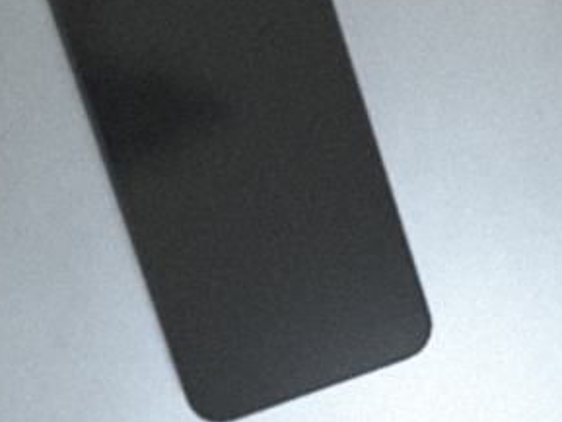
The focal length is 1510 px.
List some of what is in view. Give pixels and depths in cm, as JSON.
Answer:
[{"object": "phone", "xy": [232, 129], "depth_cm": 39.9}]

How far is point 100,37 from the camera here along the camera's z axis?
0.391 meters

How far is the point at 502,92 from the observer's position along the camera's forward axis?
415 millimetres

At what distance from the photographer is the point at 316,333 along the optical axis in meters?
0.413

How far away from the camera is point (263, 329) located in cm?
41.1

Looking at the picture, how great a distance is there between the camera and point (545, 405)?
433 mm

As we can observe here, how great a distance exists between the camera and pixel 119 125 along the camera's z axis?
39.6cm

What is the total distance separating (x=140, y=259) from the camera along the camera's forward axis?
1.324 feet

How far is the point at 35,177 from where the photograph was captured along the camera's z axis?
0.404 m
